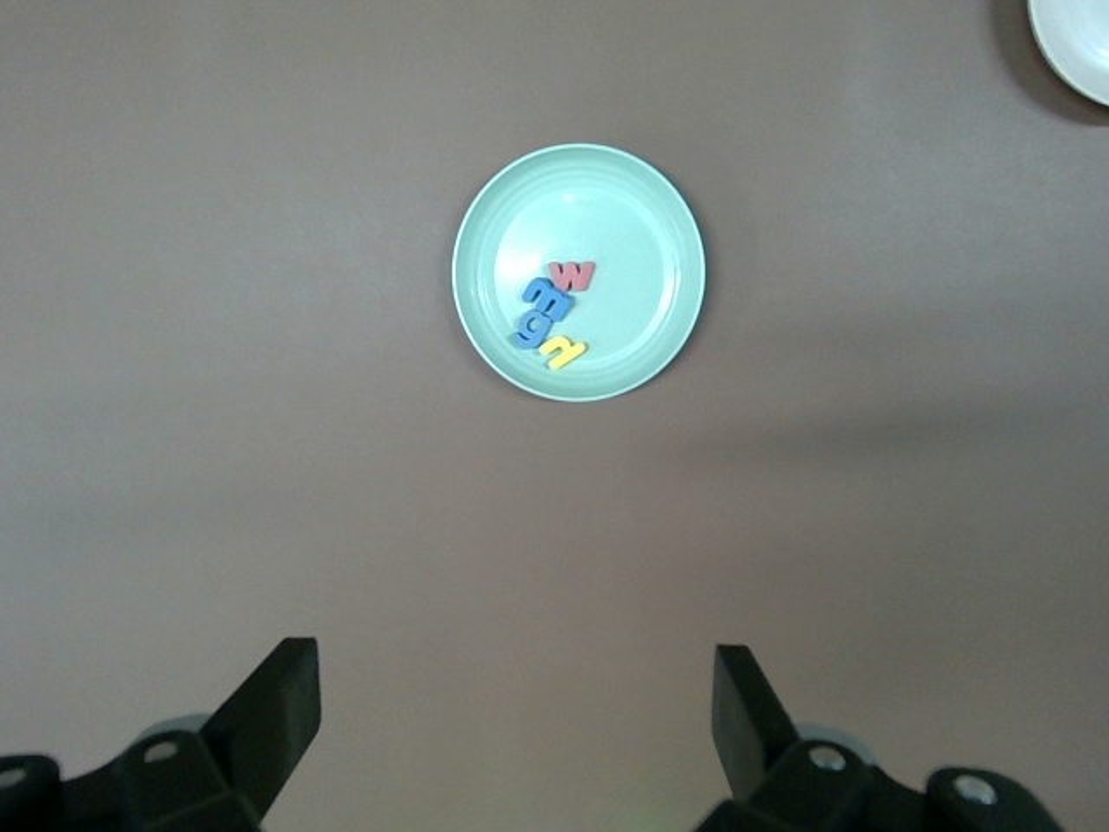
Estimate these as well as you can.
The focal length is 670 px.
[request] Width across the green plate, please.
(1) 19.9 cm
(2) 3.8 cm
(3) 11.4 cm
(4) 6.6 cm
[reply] 1
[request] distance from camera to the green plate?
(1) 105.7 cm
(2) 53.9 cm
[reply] 2
